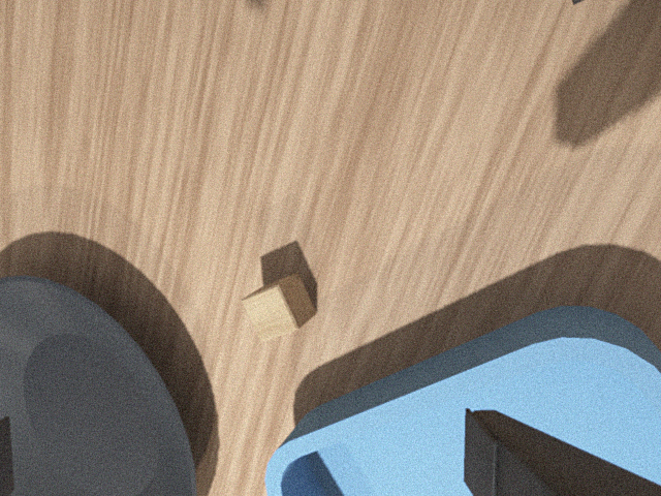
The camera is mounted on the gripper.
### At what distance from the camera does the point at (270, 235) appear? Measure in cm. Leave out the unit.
23.7

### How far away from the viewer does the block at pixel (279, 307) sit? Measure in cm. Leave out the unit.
22.0

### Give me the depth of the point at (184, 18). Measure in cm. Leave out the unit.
22.8

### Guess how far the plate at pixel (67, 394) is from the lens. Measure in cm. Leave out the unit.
30.8

